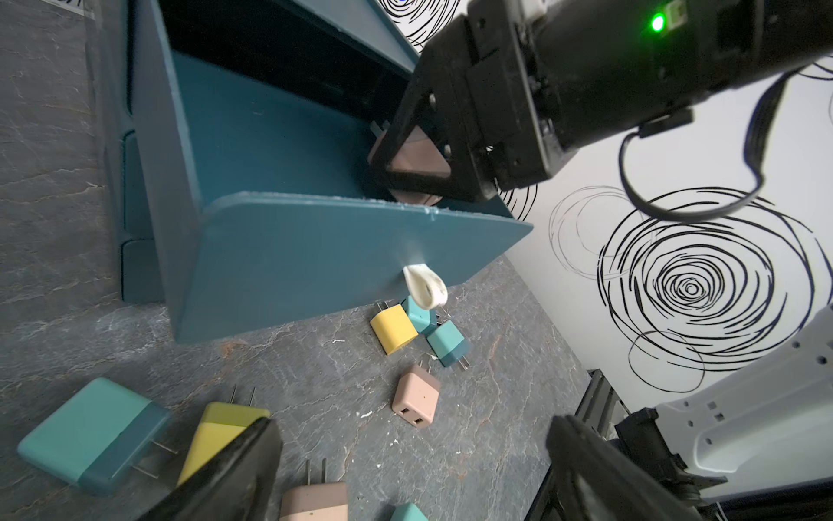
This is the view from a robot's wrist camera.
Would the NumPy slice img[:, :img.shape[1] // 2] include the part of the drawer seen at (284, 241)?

yes

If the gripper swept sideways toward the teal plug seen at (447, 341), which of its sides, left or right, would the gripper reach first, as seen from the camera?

left

